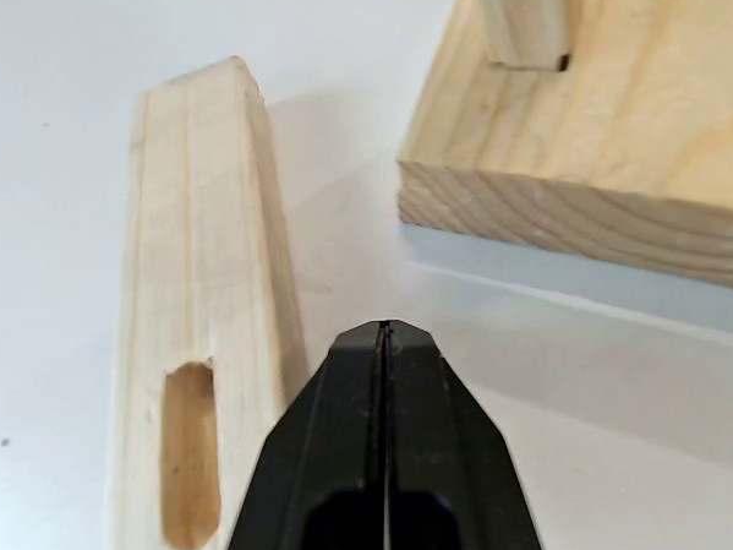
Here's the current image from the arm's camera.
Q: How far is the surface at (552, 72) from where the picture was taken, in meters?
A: 0.098 meters.
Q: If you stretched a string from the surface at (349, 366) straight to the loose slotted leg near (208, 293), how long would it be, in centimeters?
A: 4.4 centimeters.
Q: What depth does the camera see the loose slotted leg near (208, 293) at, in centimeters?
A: 9.8 centimeters.
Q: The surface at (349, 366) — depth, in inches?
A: 3.1 inches.
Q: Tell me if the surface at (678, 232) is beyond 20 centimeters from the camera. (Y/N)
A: N.
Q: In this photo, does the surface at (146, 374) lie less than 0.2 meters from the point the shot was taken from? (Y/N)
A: Y.
